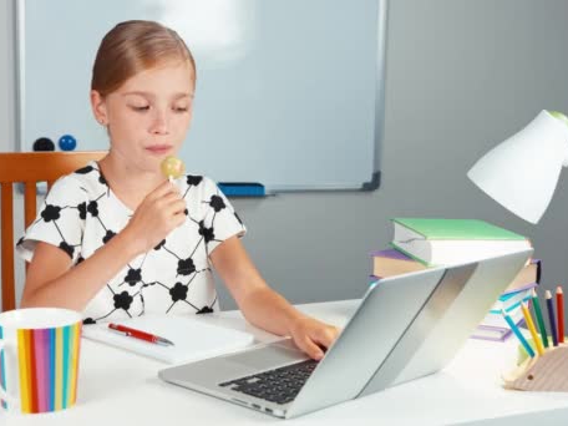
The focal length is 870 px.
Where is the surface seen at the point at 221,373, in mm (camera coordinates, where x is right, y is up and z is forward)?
(-72, -182, 986)

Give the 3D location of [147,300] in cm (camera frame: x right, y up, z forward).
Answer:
(-22, -14, 141)

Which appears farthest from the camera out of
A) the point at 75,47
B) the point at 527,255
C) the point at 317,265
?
the point at 317,265

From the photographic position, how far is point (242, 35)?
264cm

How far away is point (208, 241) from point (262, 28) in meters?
1.33

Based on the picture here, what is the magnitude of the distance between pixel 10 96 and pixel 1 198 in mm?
923

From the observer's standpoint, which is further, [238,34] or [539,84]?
[539,84]

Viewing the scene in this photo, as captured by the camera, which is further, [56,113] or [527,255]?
[56,113]

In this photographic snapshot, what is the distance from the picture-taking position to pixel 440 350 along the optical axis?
101 centimetres

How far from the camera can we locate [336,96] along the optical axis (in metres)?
2.80

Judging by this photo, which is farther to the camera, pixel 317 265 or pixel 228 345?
pixel 317 265

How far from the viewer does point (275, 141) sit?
273 centimetres

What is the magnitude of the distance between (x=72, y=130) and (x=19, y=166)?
93cm

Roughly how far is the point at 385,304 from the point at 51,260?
2.21 ft

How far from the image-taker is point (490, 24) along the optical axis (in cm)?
299

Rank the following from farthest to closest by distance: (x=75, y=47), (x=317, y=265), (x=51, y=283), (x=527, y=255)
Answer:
(x=317, y=265) > (x=75, y=47) > (x=51, y=283) > (x=527, y=255)

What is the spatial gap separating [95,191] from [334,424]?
27.4 inches

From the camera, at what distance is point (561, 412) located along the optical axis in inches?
37.0

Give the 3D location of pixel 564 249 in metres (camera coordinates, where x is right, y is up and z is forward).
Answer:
(1.03, -0.13, 3.19)

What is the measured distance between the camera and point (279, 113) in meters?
2.72

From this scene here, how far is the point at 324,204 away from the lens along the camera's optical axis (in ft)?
9.28

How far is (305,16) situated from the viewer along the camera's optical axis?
2.71 m

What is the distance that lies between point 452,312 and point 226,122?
5.79 ft
